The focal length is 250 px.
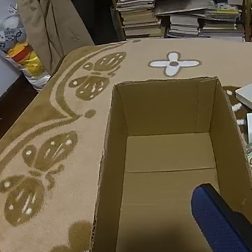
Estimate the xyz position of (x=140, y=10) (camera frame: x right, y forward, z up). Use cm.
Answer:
(8.5, 112.5, 56.2)

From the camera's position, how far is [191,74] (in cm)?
48.9

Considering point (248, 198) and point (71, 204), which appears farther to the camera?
point (71, 204)

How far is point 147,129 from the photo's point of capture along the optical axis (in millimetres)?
386

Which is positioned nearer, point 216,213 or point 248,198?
point 216,213

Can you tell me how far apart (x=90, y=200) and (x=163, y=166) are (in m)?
0.117

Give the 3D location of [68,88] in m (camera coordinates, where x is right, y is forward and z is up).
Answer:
(-0.135, 0.566, 0.088)

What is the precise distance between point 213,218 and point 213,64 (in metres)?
0.468

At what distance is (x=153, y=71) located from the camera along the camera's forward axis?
52.3 centimetres

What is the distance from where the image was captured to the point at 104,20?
1250 millimetres

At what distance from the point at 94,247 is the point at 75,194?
0.167 metres

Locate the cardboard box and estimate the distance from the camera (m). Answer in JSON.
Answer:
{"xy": [172, 172], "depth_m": 0.345}

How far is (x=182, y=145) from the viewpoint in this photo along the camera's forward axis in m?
0.374

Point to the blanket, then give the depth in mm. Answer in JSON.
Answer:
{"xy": [31, 156], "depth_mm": 431}

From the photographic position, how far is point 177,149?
1.216 feet

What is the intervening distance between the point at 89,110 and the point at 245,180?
0.341 meters

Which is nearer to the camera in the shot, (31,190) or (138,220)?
(138,220)

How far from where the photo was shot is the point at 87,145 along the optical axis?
419 mm

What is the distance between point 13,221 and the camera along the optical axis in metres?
0.334
